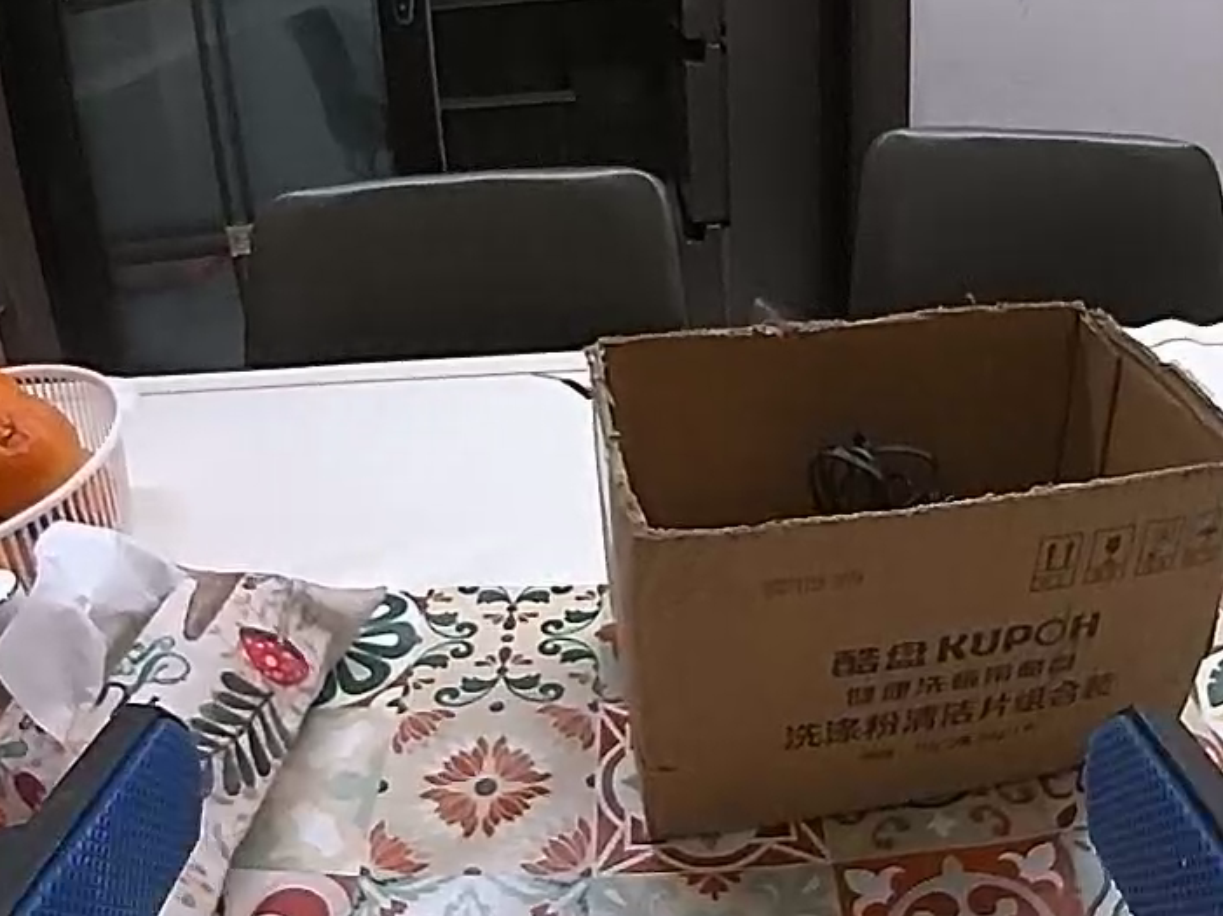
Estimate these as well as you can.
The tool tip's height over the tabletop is 24.3 cm.
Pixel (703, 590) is 12.5 cm above the tabletop.
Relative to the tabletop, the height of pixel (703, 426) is 10.6 cm.
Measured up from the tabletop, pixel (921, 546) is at 13.3 cm.
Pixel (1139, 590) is 9.9 cm above the tabletop.
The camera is 33.5 cm above the tabletop.
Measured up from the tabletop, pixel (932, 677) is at 7.4 cm.
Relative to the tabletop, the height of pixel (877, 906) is 0.0 cm.
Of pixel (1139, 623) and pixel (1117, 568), pixel (1117, 568) is higher.
